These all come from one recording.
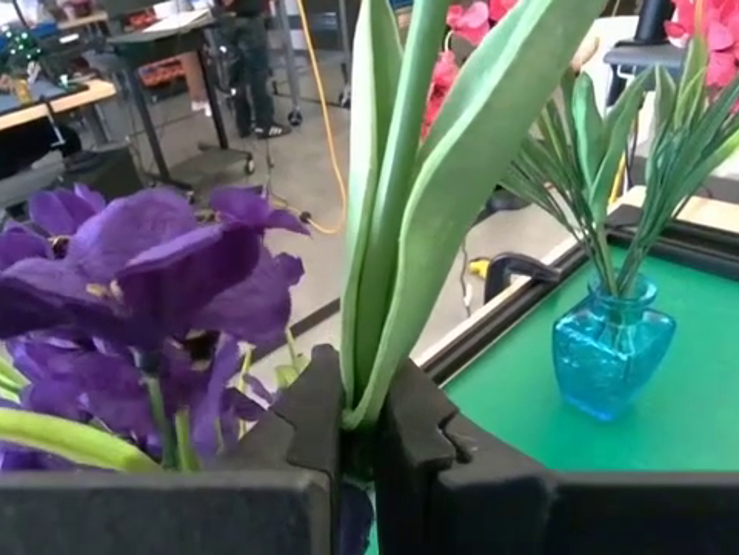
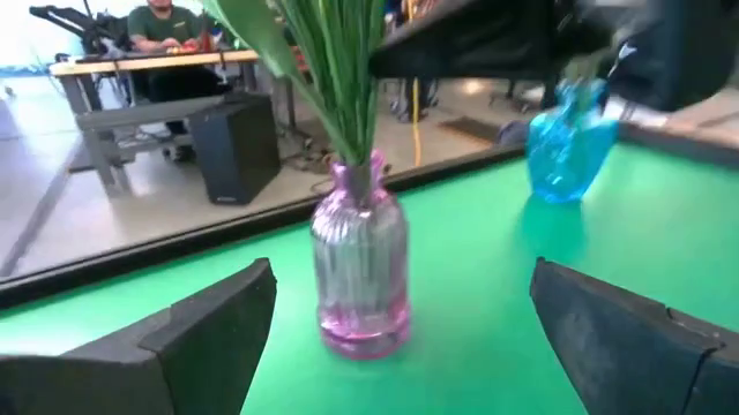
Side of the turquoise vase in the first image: right.
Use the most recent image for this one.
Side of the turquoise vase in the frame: right.
